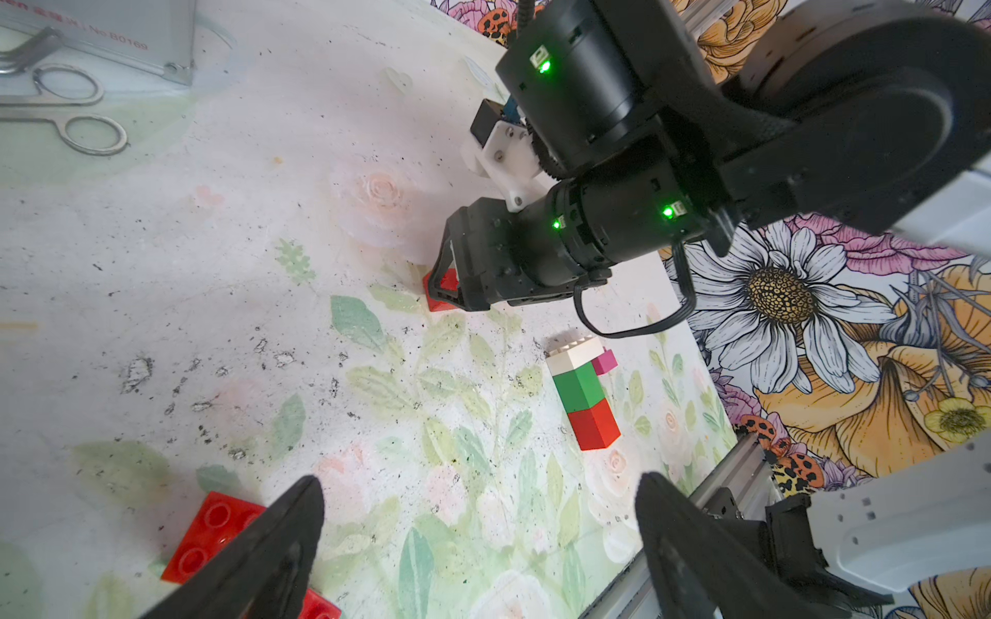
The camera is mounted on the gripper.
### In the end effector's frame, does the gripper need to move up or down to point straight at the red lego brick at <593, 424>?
down

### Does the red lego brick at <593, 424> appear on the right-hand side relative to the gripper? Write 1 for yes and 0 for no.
1

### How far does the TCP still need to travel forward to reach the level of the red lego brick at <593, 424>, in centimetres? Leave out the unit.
19.6

